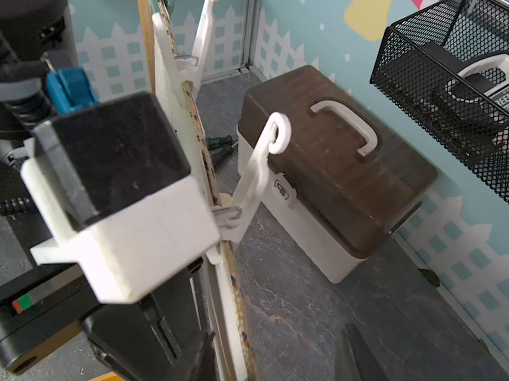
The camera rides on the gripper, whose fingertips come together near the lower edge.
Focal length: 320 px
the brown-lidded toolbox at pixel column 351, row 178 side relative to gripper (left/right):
right
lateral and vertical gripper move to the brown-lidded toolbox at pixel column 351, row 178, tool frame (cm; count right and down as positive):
(12, 13)
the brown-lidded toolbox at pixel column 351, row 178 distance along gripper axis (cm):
36
